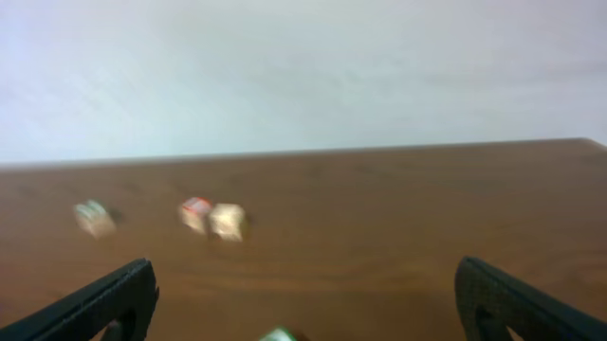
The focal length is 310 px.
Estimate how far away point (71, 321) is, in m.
0.065
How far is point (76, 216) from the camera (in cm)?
46.7
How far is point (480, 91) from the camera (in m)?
0.582
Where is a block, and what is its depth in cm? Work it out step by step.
Location: (226, 217)
Edge pixels: (210, 222), (246, 222)
Size in the image = 246 − 210 = 36 px
Physical size ≈ 4.7 cm
Depth = focal length × physical size ÷ size in the image = 310 × 4.7 ÷ 36 = 40.5 cm
